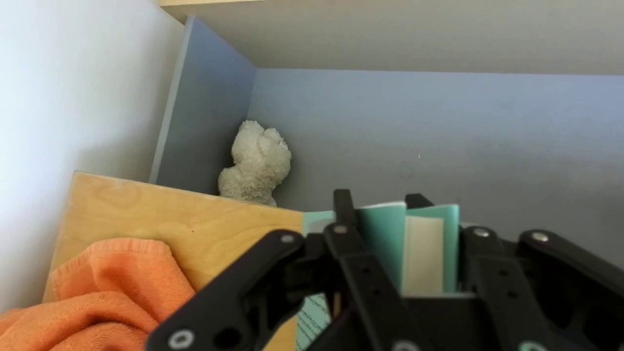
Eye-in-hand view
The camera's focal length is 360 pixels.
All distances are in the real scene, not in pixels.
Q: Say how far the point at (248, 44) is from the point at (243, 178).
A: 0.196 m
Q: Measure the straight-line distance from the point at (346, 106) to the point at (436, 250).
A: 0.425 m
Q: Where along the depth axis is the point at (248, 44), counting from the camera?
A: 0.518 m
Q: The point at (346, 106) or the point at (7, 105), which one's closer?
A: the point at (7, 105)
